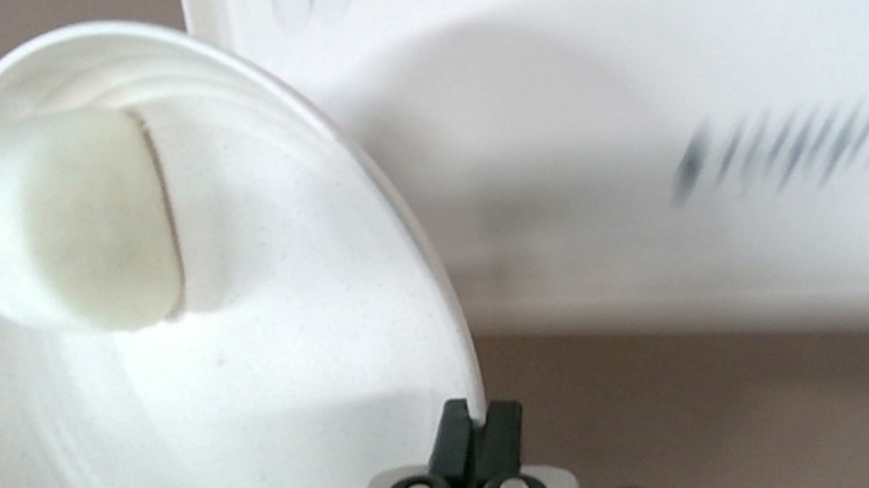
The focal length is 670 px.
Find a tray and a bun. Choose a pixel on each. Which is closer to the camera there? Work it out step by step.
Tray: pixel (694, 2), depth: about 19.8 cm
Bun: pixel (72, 219), depth: about 17.8 cm
Depths: 17.8 < 19.8
Answer: bun
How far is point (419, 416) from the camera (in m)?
0.177
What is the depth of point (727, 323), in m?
0.212
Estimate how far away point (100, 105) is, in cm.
18.8
